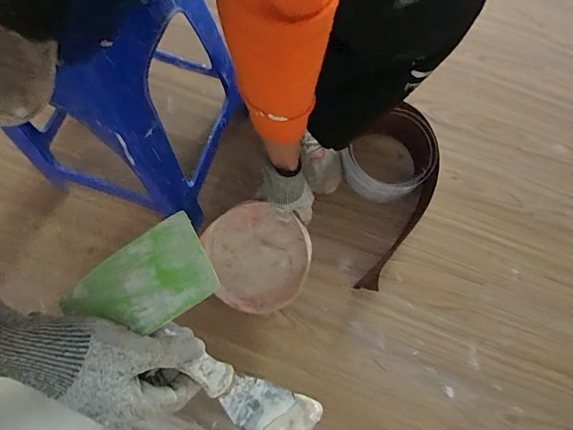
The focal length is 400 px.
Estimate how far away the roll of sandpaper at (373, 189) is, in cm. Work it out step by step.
Endpoints: (405, 102), (354, 288)
Physical size ≈ 40.4 cm
Size in the image = √((405 - 354)² + (288 - 102)²) = 193 px
Depth = focal length × physical size / size in the image = 400 × 40.4 / 193 = 83.7 cm
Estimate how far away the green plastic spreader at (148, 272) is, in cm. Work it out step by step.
Endpoints: (64, 312), (193, 227)
Physical size ≈ 13.6 cm
Size in the image = √((193 - 64)² + (312 - 227)²) = 154 px
Depth = focal length × physical size / size in the image = 400 × 13.6 / 154 = 35.3 cm
